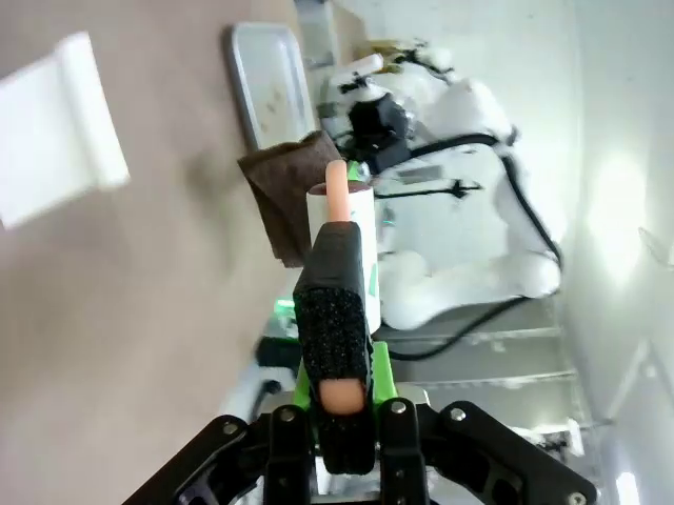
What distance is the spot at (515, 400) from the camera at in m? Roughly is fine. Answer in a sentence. The spot at (515, 400) sits about 3.4 meters away.
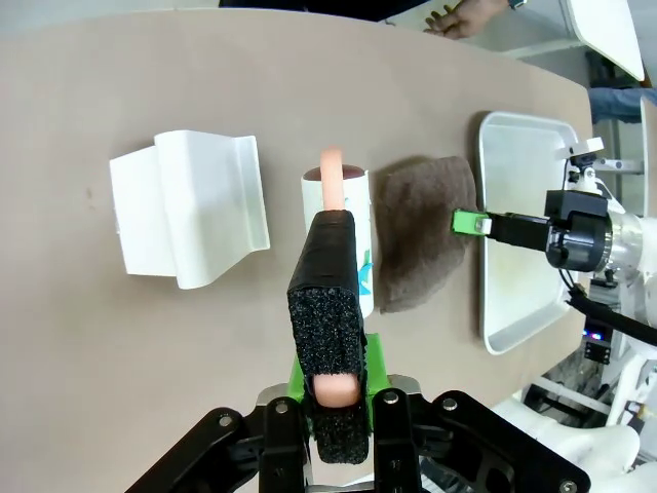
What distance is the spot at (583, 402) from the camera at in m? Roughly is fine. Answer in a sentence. The spot at (583, 402) sits about 1.7 meters away.
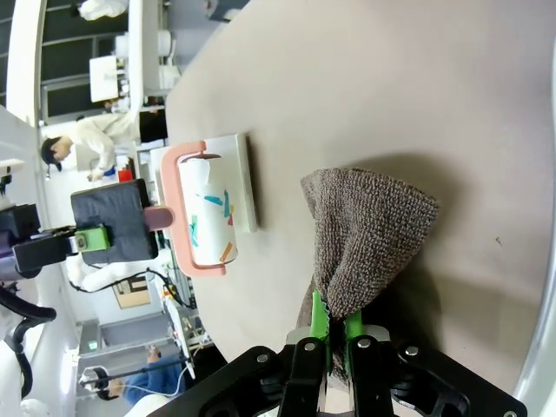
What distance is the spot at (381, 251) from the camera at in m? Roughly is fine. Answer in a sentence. The spot at (381, 251) sits about 0.1 meters away.
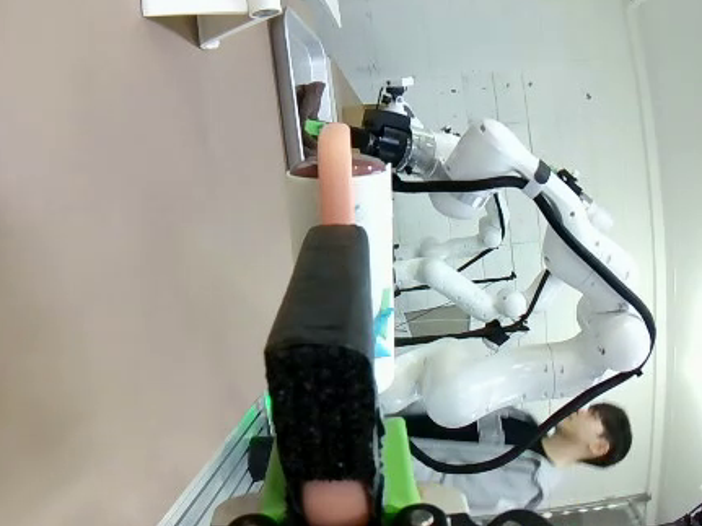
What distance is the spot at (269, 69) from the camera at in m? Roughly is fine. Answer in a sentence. The spot at (269, 69) sits about 0.8 meters away.
